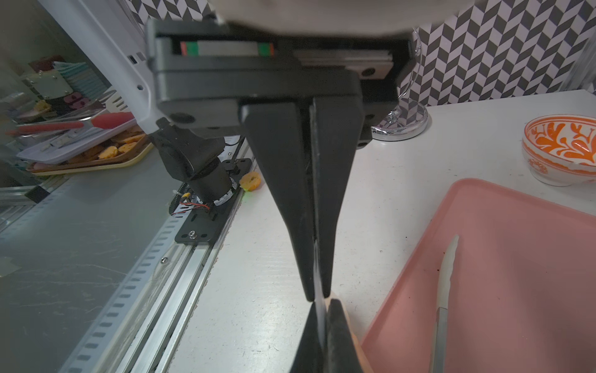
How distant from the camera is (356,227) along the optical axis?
306 millimetres

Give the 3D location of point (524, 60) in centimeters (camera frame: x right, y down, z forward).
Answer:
(46.8, -28.1, 46.3)

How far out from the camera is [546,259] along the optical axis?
236mm

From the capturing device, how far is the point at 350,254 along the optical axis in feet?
0.914

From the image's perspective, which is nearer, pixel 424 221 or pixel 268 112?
pixel 268 112

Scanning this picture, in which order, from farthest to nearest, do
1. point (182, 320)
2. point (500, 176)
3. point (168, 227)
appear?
point (168, 227)
point (500, 176)
point (182, 320)

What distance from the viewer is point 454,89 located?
515mm

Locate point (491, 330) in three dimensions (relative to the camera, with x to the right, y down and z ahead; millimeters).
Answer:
(171, 121, 200)

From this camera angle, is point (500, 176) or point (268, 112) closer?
point (268, 112)

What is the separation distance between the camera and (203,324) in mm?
248

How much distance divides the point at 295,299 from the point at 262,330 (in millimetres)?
46

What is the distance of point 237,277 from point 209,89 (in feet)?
0.861

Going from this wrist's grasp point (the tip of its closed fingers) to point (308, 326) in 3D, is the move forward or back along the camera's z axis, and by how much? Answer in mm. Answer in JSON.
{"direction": "back", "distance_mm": 19}

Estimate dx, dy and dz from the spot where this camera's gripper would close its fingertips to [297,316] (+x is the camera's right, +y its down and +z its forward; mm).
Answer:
(-19, 79, 142)

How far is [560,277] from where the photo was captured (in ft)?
0.727

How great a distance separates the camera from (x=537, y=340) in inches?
7.45

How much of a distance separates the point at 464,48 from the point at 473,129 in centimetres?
18.2

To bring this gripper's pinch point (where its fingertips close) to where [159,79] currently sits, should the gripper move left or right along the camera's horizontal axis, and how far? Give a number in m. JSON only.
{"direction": "left", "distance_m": 0.049}

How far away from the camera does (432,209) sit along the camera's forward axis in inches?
12.07

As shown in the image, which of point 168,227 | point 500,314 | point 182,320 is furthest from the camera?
point 168,227

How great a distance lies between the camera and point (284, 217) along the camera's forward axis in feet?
0.290

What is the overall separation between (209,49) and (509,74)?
0.675 m

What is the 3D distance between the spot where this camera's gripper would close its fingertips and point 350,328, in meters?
0.155

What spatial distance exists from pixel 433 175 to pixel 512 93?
1.222 ft

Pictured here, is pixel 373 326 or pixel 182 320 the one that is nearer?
pixel 373 326

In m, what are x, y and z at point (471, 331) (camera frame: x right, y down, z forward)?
(0.153, 0.123, 0.201)

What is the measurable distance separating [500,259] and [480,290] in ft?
0.162
